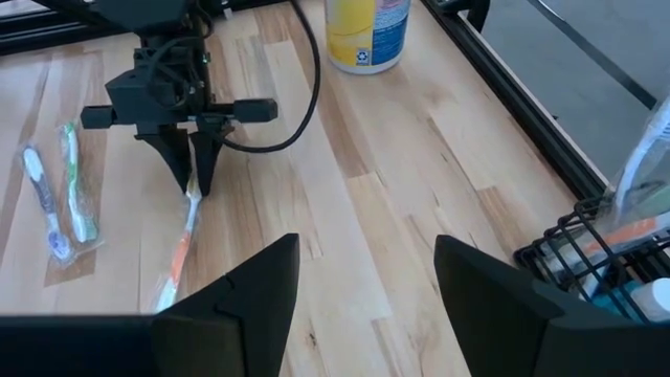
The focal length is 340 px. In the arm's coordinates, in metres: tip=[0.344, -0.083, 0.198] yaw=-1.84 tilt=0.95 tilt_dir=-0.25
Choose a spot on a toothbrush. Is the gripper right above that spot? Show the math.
Toothbrush: pixel (59, 242)
Where the gripper would land: (355, 351)
Offset right in the picture ~ -0.294 m
Offset up in the picture ~ 0.098 m
Picture right, in the arm's axes = (cos(yaw), sin(yaw)) = (cos(-1.84), sin(-1.84)) = (-0.266, -0.964)
Picture up, in the arm's axes = (-sin(yaw), cos(yaw)) = (0.964, -0.266)
Move = offset right * picture right + offset up * picture up = -0.294 * (-0.266, -0.964) + 0.098 * (0.964, -0.266) = (0.173, 0.257) m
Goal = tip + move = (0.344, -0.083) + (0.173, 0.257) = (0.517, 0.174) m
Length of the move = sqrt(0.173**2 + 0.257**2) = 0.310 m
Lined up (within 0.02 m)? 0.310 >= 0.02, so no
